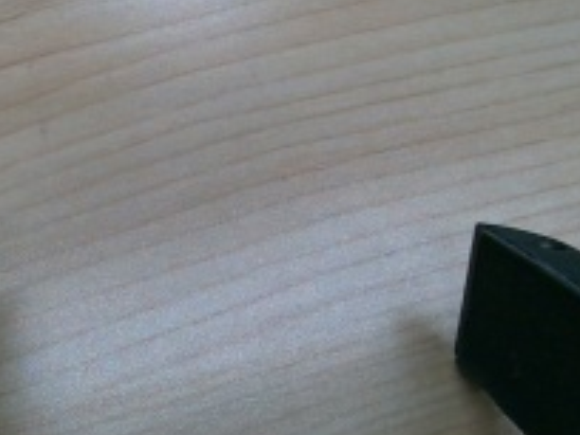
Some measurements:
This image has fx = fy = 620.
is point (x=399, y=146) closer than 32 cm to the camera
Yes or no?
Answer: Yes.
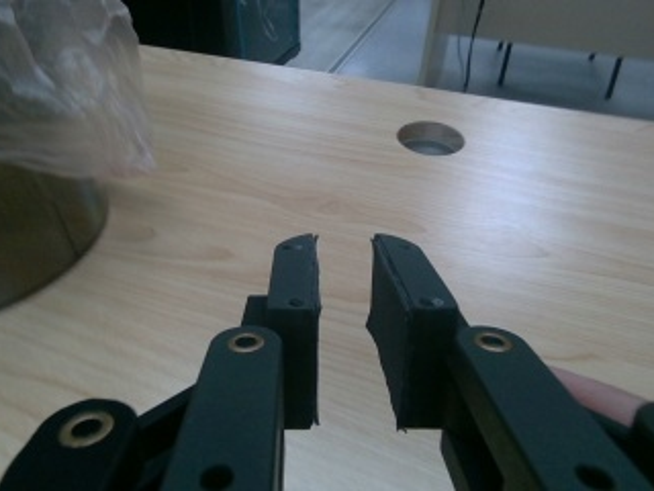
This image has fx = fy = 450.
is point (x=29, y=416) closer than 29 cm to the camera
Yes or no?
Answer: Yes.
